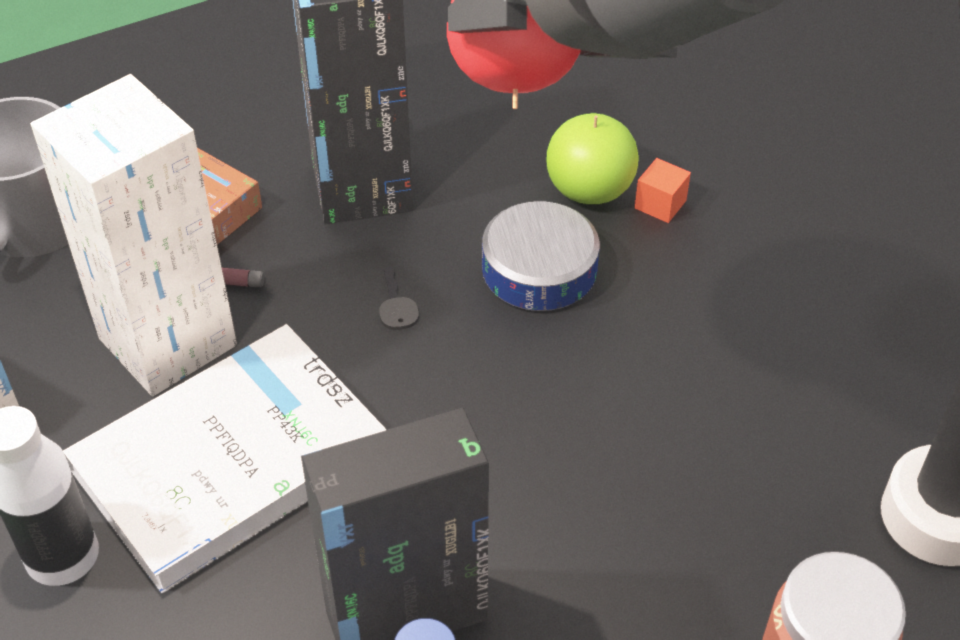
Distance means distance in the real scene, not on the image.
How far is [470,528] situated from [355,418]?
0.181 m

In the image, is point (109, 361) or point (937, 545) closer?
point (937, 545)

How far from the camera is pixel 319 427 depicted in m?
0.911

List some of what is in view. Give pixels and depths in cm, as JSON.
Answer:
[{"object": "cube", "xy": [662, 190], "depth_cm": 104.7}, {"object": "can", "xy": [540, 256], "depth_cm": 99.5}]

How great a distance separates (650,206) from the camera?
1.066 meters

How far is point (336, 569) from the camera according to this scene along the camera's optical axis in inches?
29.15

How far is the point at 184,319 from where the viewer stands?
36.60 inches

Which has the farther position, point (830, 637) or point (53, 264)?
point (53, 264)

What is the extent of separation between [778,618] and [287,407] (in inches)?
14.10

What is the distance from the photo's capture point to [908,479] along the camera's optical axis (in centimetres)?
86.9

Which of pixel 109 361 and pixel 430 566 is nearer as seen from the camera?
pixel 430 566

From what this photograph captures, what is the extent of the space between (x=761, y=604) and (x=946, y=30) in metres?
0.615

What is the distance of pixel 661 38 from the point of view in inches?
24.34

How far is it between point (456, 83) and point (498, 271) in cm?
25.0

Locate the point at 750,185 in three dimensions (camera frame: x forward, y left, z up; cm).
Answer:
(109.4, -21.3, 10.6)

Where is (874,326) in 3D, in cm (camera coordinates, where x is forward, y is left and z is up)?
(99.8, -28.3, -0.5)

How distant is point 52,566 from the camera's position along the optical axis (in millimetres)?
842

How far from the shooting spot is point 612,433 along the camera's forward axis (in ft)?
3.069
